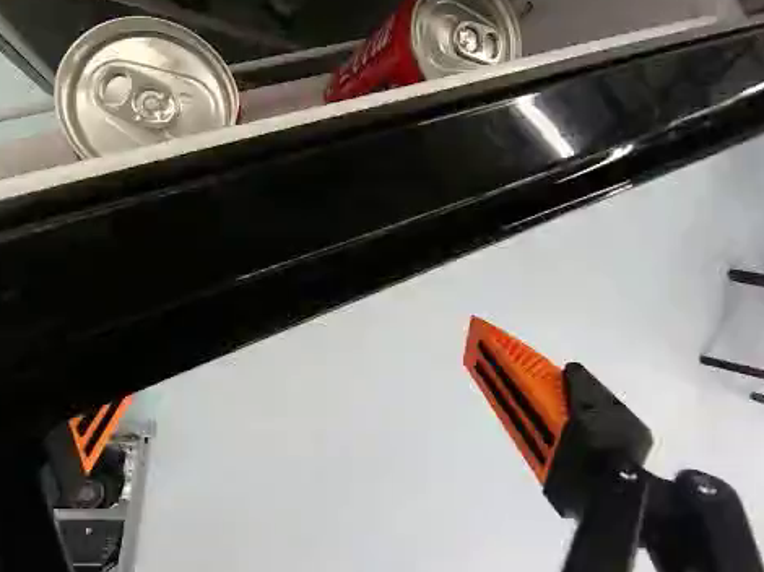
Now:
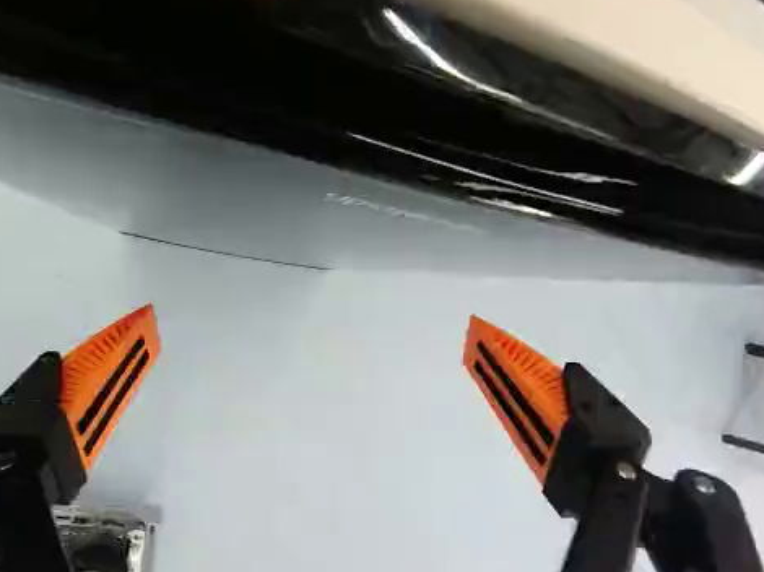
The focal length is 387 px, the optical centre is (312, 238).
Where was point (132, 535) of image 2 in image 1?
[127, 447]
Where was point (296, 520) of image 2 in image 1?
[288, 433]
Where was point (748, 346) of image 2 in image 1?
[732, 272]
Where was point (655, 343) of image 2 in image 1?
[640, 267]
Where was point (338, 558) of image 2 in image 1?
[329, 466]
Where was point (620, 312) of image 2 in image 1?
[607, 236]
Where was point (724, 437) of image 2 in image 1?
[702, 359]
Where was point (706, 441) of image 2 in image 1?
[684, 360]
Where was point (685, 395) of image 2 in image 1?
[666, 317]
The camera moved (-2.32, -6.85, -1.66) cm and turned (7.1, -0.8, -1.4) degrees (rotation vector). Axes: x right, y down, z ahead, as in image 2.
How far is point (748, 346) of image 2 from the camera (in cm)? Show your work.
Match in image 1: (732, 272)
Lens distortion: too large to triangulate
Depth by eye ≈ 138.0 cm
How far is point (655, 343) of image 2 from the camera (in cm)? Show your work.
Match in image 1: (640, 267)
Lens distortion: too large to triangulate
Depth by eye ≈ 124.0 cm
